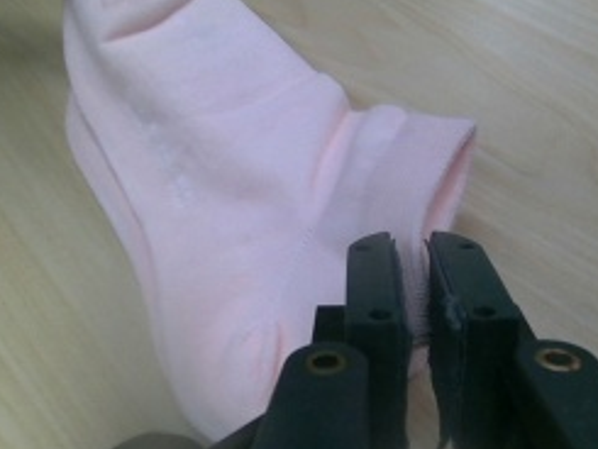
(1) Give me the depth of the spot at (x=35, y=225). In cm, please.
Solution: about 18.3cm
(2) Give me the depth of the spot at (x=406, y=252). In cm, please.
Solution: about 10.9cm
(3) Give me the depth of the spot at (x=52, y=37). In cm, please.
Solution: about 24.6cm
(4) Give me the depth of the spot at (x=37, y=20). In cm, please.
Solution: about 25.7cm
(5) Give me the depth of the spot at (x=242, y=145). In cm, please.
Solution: about 17.0cm
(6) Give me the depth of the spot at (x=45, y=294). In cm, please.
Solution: about 16.6cm
